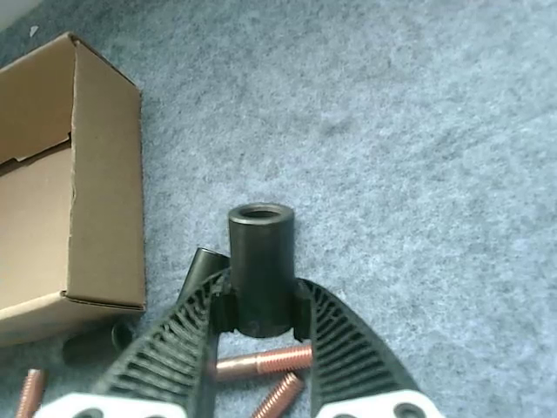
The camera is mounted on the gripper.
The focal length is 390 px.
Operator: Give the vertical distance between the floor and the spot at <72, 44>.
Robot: 50 millimeters.
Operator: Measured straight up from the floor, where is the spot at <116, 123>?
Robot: 21 millimeters.
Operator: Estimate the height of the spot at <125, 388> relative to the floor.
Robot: 104 millimeters.
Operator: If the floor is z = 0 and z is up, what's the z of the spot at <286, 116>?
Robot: 0 millimeters.
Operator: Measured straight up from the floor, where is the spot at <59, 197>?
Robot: 0 millimeters.
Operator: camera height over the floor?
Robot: 173 millimeters.
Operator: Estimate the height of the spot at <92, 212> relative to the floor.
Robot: 36 millimeters.
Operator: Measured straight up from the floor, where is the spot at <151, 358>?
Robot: 97 millimeters.
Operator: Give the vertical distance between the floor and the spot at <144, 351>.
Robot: 96 millimeters.
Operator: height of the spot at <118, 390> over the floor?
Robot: 105 millimeters.
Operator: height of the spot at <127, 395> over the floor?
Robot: 105 millimeters.
